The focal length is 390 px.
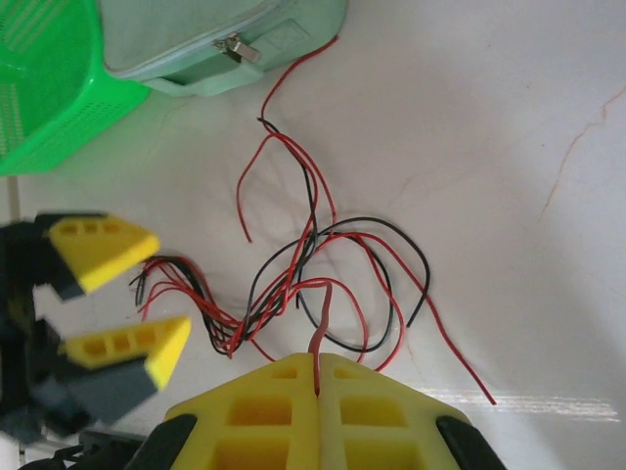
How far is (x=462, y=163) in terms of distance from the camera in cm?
30.4

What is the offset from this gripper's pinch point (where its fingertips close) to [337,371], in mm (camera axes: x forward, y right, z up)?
(-12, 4, 5)

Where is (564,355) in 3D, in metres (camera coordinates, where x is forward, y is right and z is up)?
(0.272, 0.181, -0.086)

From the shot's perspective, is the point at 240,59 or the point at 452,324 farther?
the point at 240,59

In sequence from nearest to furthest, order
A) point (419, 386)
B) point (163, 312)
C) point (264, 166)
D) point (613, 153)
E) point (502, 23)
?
point (613, 153)
point (502, 23)
point (419, 386)
point (264, 166)
point (163, 312)

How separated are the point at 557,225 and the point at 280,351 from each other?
0.897 feet

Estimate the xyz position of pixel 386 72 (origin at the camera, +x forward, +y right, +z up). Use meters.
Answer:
(0.334, 0.066, 0.141)

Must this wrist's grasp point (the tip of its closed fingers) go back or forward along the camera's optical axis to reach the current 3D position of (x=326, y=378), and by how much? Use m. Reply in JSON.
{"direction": "back", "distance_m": 0.017}

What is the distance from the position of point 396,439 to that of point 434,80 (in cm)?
31.3

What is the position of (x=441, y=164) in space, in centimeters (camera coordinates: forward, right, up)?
(31.2, 10.6, 5.7)

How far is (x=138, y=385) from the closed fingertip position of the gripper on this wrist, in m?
0.14

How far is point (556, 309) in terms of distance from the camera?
0.27 m

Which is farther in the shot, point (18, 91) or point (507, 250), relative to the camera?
point (18, 91)

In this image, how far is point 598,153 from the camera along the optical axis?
10.24 inches

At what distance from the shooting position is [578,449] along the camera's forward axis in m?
0.27

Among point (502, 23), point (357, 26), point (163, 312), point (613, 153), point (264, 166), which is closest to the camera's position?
point (613, 153)

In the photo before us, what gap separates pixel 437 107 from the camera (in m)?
0.31

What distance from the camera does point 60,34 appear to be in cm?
58.4

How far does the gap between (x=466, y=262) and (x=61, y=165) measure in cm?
61.5

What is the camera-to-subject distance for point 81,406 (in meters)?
0.19

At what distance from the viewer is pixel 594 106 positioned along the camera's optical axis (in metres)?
0.26

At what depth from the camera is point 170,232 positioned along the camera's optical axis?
47.8 centimetres

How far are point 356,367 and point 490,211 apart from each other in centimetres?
25.2

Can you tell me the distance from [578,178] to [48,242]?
0.35 m

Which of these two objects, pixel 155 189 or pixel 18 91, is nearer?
pixel 155 189

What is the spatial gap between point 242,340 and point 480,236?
0.848 feet

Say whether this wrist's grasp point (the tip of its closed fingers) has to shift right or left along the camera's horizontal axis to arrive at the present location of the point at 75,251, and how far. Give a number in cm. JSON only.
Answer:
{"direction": "left", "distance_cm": 14.8}
